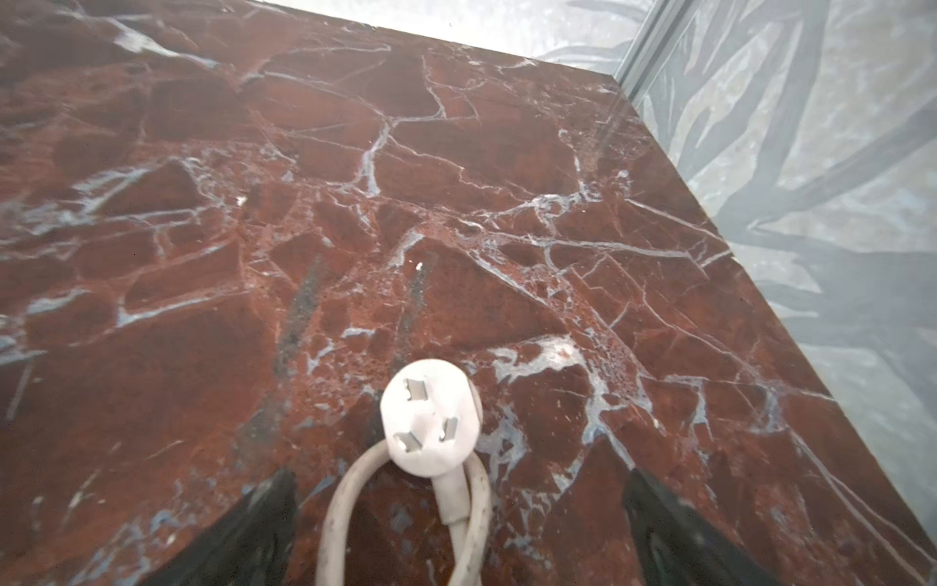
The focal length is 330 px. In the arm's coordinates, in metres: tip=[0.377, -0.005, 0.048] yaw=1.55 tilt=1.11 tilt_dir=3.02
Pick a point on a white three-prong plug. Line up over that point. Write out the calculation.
White three-prong plug: at (431, 419)
Spot straight below the gripper: (438, 497)
Offset right in the image: about -0.005 m
Offset up in the image: about 0.020 m
Image right, in the arm's axes = (cos(yaw), sin(yaw)) = (cos(1.55), sin(1.55)) = (0.021, 1.000)
Image up, in the arm's axes = (-sin(yaw), cos(yaw)) = (-1.000, 0.021)
Move = offset right * image right + offset up * image up = -0.005 * (0.021, 1.000) + 0.020 * (-1.000, 0.021) = (-0.020, -0.005) m
Goal = tip + move = (0.377, -0.005) + (-0.020, -0.005) = (0.357, -0.010) m
Length of the move = sqrt((-0.020)^2 + (-0.005)^2) = 0.021 m
Already lined up (within 0.02 m)? 0.021 >= 0.02, so no
